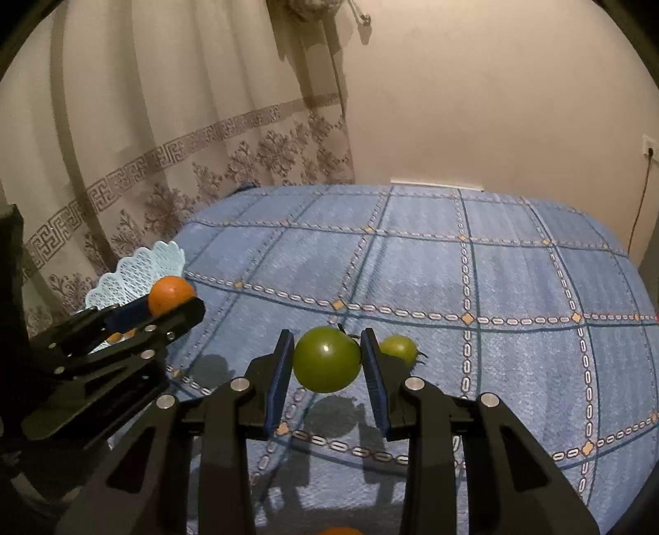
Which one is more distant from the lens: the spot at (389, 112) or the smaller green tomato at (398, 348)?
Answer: I think the spot at (389, 112).
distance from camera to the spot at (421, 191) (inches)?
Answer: The camera is 16.0 in from the spot at (421, 191).
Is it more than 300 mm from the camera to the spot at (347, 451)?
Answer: No
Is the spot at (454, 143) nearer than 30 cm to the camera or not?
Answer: No
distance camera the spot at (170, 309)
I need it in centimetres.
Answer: It's roughly 13.3 cm from the lens.
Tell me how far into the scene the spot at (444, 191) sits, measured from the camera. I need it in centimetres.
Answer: Maybe 39.5 cm.
